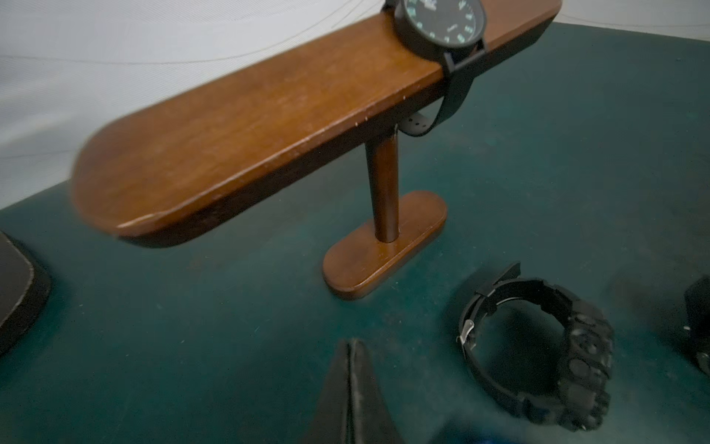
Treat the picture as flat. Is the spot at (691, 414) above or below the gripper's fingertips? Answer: below
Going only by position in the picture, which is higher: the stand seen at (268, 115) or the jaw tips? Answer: the stand seen at (268, 115)
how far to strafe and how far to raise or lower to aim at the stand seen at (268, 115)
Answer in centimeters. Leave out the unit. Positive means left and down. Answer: [2.9, -7.7]
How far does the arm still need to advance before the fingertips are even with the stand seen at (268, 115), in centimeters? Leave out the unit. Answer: 3.2
